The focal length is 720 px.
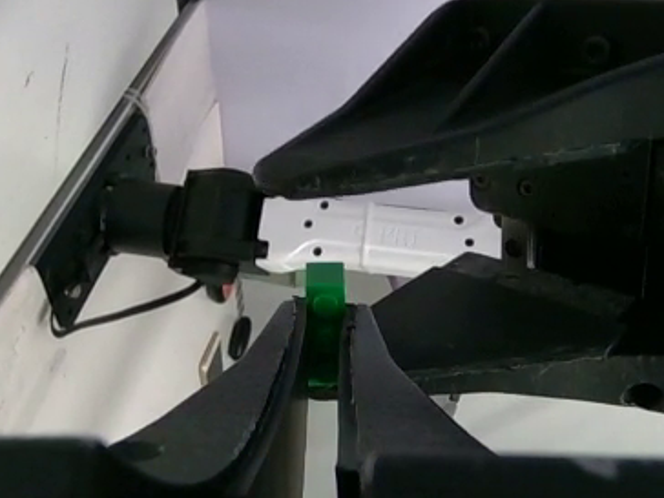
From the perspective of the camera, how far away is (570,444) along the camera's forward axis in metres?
1.334

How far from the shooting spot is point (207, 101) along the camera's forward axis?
0.822m

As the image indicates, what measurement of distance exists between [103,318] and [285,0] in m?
0.370

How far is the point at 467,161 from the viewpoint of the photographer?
131 millimetres

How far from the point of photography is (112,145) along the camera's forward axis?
0.591 metres

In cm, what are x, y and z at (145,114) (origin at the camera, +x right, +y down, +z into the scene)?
(-16.9, -12.2, 64.7)

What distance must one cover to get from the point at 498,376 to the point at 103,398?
0.594 metres

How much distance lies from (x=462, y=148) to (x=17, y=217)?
42.1 centimetres

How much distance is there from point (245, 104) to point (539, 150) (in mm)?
746

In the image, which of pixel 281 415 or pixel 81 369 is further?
pixel 81 369

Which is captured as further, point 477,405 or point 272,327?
point 477,405

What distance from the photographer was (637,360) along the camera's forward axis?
152mm

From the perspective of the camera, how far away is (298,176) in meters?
0.132

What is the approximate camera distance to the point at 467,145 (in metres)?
0.130

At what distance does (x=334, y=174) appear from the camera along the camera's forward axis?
0.430ft

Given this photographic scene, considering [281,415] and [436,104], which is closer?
[281,415]

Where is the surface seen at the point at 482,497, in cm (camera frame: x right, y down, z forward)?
(0.7, 1.2, 3.3)

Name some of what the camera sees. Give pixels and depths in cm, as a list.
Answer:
- green brick [323,296]: 13.8 cm
